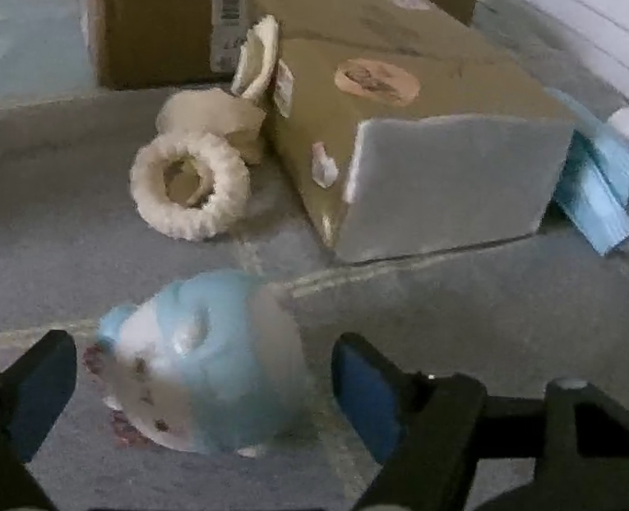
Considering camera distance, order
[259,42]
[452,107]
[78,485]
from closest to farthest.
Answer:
1. [78,485]
2. [452,107]
3. [259,42]

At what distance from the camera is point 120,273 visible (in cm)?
20.3

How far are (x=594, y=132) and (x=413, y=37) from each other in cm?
8.6

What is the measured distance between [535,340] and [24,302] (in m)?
0.18

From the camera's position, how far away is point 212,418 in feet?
0.41

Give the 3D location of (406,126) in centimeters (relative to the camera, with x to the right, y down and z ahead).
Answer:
(2.9, -4.0, 18.8)

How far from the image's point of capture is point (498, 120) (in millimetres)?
200

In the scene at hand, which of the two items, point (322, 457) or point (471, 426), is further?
point (322, 457)

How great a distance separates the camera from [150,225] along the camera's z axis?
224 mm

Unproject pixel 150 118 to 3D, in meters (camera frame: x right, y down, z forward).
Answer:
(-0.077, -0.065, 0.278)

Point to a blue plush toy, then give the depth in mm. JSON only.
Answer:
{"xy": [205, 370], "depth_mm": 122}

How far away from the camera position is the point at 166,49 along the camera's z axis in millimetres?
287

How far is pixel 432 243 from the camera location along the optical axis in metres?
0.23

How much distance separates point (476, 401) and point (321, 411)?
8.4 cm

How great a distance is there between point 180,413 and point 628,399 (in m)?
0.15

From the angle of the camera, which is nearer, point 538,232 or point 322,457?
point 322,457

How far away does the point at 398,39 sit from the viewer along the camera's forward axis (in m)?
0.23

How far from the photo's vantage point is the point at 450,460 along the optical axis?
0.259ft
